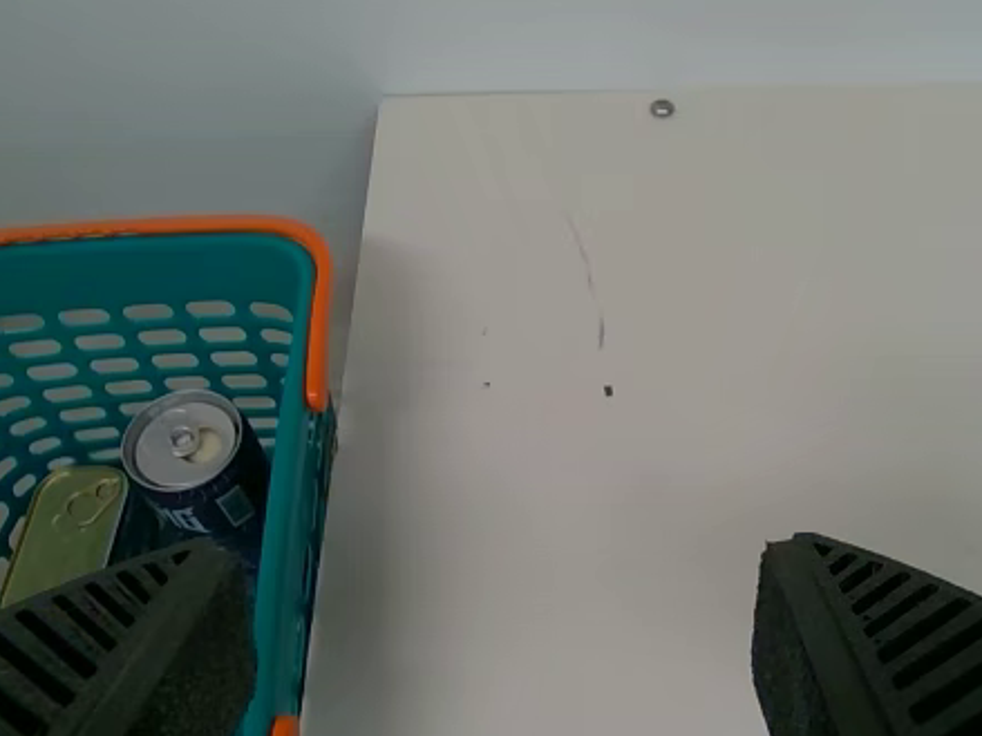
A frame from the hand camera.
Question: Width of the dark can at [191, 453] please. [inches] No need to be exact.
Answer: 2 inches

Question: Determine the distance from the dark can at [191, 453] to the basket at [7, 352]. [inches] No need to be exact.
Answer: 6 inches

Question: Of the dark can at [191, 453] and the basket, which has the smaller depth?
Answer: The dark can

